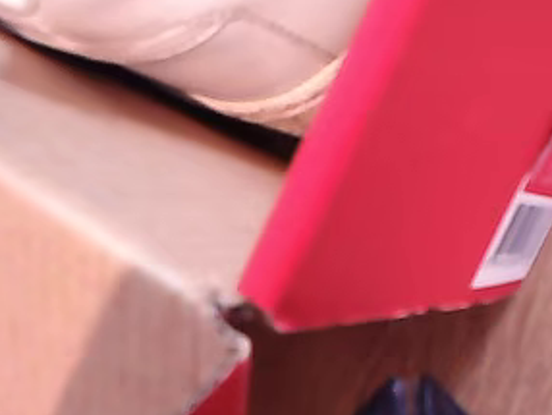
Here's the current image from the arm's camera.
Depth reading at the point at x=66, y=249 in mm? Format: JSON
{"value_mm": 116}
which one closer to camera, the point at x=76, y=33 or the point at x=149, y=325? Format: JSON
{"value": "point at x=149, y=325"}
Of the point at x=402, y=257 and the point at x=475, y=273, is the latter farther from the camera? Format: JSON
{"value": true}
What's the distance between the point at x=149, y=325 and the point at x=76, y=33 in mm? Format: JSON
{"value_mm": 70}
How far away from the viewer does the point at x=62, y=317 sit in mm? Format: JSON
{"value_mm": 121}
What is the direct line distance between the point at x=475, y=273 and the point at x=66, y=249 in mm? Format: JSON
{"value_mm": 74}
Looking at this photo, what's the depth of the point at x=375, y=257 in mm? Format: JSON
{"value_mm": 113}
